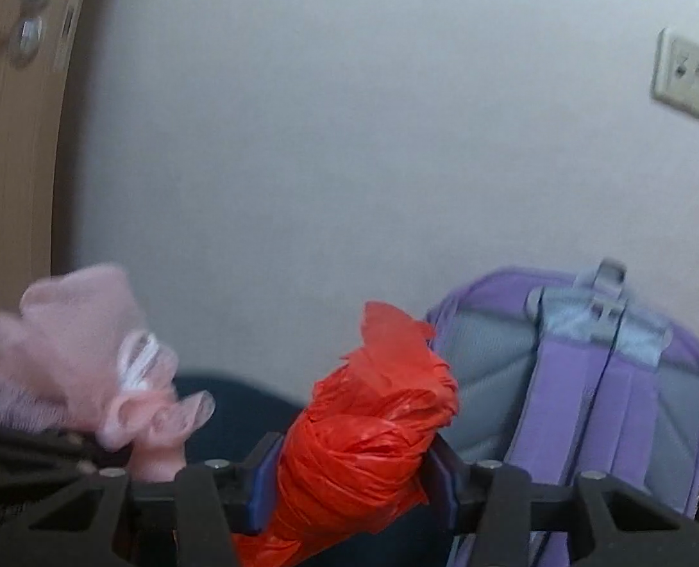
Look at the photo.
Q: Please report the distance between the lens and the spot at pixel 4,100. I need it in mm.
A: 434 millimeters
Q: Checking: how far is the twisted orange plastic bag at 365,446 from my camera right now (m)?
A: 0.112 meters
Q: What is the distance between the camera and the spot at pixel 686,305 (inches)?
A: 17.6 inches
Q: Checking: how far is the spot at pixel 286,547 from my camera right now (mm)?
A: 117 millimeters
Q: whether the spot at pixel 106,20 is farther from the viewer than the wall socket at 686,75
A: yes
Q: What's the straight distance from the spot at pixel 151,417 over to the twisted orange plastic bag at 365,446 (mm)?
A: 105 millimeters
